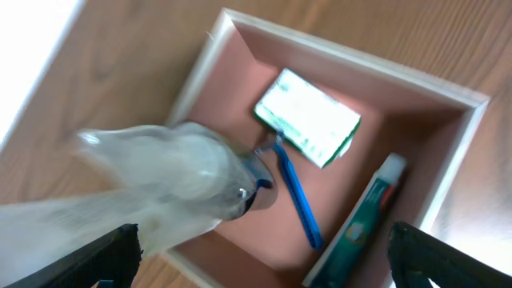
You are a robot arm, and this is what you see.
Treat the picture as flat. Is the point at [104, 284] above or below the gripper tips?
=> The point at [104, 284] appears below the gripper tips in the picture.
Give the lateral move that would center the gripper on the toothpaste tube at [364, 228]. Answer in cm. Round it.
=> Estimate: 9 centimetres to the right.
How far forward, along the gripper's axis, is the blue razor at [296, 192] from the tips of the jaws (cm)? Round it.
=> 14 centimetres forward.
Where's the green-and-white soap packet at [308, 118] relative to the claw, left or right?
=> It's right for the green-and-white soap packet at [308, 118].
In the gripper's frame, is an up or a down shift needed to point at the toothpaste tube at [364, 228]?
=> Move the gripper down.
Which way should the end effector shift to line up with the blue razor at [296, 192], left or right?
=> Hmm, right.
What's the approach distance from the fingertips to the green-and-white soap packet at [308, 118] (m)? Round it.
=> That'd be 0.16 metres.
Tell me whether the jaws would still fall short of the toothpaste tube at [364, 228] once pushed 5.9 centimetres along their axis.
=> yes
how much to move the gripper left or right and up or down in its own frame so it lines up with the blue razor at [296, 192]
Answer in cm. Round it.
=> Go 4 centimetres to the right and 8 centimetres down.
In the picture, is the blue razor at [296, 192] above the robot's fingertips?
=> Yes.
